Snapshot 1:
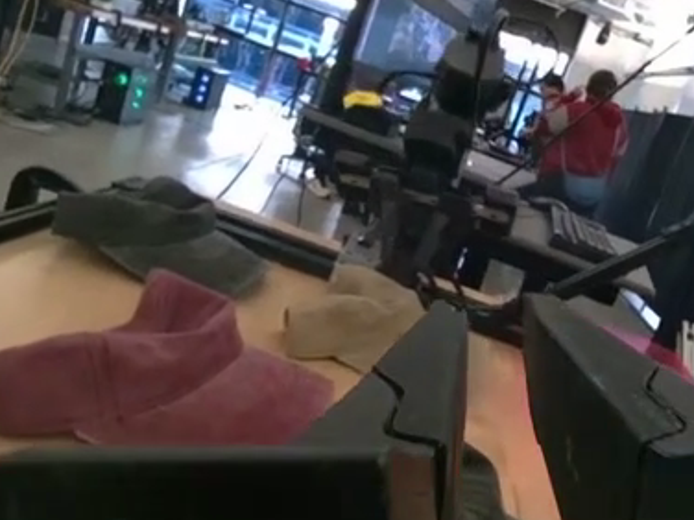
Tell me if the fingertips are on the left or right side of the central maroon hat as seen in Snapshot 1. right
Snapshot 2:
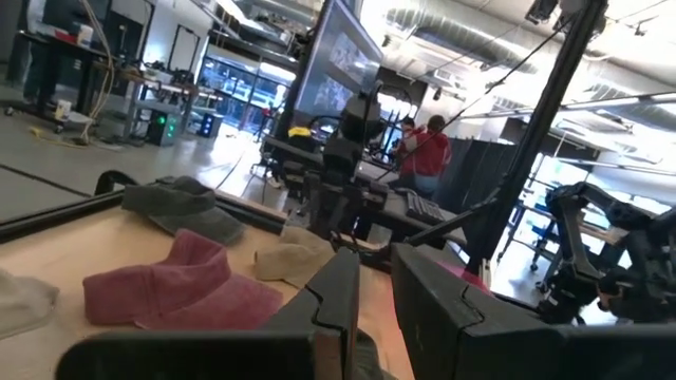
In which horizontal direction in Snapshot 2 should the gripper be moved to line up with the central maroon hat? left
